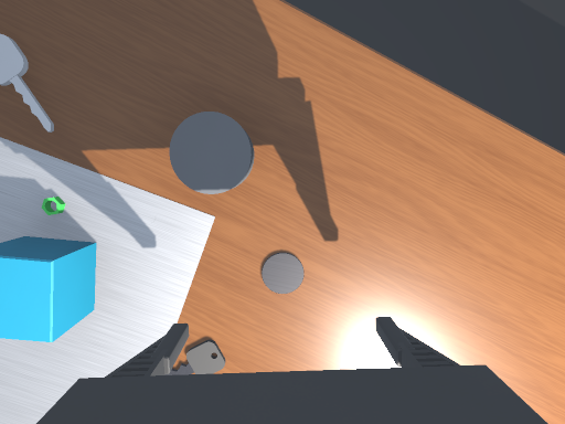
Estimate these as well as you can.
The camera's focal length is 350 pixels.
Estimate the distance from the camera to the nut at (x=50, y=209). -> about 203 mm
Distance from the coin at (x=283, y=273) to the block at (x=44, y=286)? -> about 122 mm
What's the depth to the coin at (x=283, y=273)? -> about 210 mm
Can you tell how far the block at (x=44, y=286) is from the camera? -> about 168 mm
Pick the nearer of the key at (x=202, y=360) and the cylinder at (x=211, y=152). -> the cylinder
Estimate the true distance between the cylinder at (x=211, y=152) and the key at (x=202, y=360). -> about 127 mm
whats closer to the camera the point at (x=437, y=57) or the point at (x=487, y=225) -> the point at (x=487, y=225)
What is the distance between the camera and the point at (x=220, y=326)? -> about 216 mm
